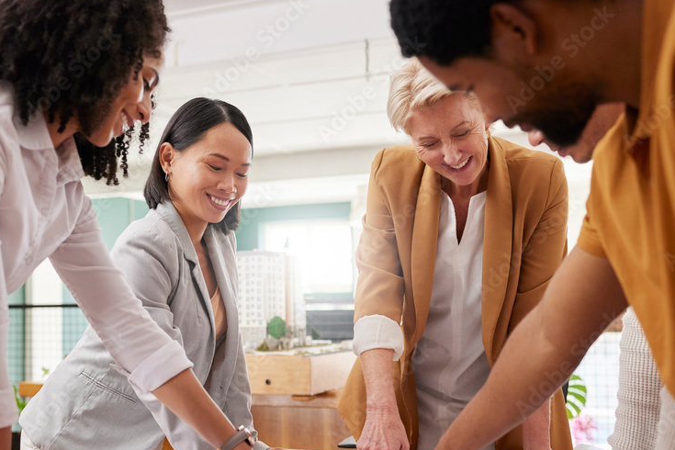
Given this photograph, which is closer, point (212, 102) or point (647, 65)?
point (647, 65)

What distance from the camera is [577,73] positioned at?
0.67m

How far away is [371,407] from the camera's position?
4.67ft

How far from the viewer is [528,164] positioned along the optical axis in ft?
5.36

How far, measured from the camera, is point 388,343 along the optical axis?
1504mm

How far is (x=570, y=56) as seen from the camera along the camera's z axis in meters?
0.66

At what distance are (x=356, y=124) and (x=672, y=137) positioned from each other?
661 cm

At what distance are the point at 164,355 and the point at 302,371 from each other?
8.16 feet

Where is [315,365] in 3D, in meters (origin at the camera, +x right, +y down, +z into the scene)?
(-0.11, 0.72, 3.58)

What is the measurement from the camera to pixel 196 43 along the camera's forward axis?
4.72 metres

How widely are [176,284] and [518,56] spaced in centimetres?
95

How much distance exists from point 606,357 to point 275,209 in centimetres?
710

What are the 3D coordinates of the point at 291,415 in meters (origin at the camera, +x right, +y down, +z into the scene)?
(-0.24, 1.00, 3.63)

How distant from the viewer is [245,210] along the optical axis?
40.2 feet

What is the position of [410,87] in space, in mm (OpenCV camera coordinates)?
(163, -305, 1559)

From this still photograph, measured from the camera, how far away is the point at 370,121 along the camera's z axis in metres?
7.04

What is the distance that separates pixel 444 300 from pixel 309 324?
3.18 m

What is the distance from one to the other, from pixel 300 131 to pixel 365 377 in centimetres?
602

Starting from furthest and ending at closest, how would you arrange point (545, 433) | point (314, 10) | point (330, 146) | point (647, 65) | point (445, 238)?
point (330, 146)
point (314, 10)
point (445, 238)
point (545, 433)
point (647, 65)

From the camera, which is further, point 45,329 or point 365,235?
point 45,329

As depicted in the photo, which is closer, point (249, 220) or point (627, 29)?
point (627, 29)

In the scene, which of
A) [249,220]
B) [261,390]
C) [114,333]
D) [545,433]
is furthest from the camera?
[249,220]

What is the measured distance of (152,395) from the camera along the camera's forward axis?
120 cm
